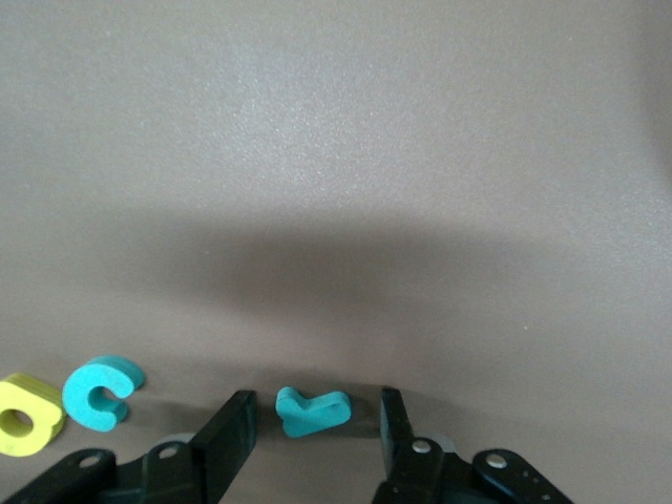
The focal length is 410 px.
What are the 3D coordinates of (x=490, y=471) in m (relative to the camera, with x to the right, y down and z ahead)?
(0.038, 0.054, 0.102)

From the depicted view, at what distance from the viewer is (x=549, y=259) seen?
0.489 feet

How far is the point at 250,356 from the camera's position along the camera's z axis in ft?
0.488

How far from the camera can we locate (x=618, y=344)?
0.511 feet

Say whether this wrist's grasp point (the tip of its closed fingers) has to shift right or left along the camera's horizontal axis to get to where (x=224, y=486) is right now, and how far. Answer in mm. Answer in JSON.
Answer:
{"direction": "left", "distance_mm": 26}

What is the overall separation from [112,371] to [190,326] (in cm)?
3.0

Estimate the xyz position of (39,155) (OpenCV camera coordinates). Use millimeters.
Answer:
(-100, -34, 135)

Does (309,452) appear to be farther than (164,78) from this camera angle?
Yes

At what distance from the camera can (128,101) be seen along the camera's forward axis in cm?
13.4

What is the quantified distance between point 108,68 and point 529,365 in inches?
7.18

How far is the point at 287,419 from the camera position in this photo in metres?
0.147

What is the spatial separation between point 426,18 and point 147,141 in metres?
0.102

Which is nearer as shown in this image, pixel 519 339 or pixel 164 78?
pixel 164 78

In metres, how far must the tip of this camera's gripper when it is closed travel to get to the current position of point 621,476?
0.128

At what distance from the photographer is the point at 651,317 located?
155mm

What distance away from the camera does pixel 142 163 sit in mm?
137

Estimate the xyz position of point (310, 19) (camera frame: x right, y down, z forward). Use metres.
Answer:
(-0.010, -0.078, 0.133)

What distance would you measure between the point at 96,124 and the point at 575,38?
16.5 centimetres

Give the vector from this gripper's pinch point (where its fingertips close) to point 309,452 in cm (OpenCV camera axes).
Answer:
(-0.1, 1.3, -0.9)

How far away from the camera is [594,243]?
5.87 inches

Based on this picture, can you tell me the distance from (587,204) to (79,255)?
0.182 meters

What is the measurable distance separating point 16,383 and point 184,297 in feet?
0.211

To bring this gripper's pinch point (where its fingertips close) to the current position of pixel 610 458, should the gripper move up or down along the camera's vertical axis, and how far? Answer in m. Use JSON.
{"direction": "down", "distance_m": 0.019}

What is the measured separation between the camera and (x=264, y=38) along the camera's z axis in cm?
13.3
